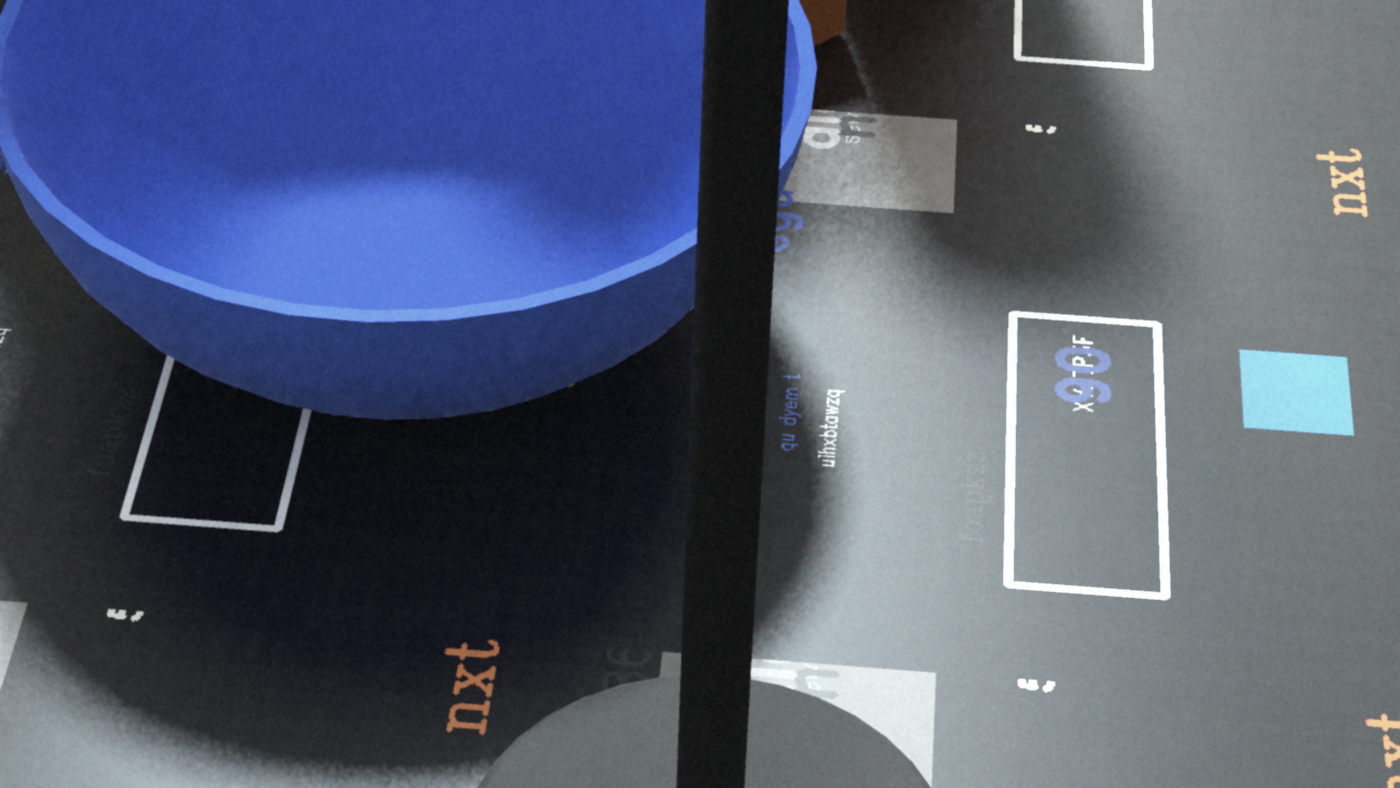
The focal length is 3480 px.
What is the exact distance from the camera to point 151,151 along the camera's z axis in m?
0.669

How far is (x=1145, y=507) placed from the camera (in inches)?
24.68

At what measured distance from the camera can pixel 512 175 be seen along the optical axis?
686 millimetres

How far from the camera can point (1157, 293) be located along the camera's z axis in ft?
2.204

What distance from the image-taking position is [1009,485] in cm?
63.0

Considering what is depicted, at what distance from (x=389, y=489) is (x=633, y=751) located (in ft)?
0.272

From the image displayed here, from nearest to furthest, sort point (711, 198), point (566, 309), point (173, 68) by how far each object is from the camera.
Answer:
point (711, 198), point (566, 309), point (173, 68)

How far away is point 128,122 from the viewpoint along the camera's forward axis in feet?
2.191

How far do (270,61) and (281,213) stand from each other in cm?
3.4

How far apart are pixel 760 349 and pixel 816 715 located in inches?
4.47

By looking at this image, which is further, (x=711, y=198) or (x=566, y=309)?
(x=566, y=309)

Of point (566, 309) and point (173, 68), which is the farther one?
point (173, 68)

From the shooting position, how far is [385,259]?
0.666 meters

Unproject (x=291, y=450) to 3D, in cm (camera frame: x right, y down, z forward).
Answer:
(-7.4, 1.0, 63.1)

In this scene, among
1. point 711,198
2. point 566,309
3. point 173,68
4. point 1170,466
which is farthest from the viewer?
point 173,68

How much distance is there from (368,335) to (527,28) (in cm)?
13.4

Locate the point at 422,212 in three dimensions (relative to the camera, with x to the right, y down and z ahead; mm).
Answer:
(-54, -35, 677)

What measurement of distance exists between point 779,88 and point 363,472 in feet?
0.650

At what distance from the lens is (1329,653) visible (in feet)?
1.971

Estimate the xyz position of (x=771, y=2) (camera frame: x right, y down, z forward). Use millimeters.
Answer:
(9, -49, 439)

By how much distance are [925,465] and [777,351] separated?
41 millimetres

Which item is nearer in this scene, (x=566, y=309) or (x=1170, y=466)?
(x=566, y=309)

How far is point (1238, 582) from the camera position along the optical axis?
0.613 m
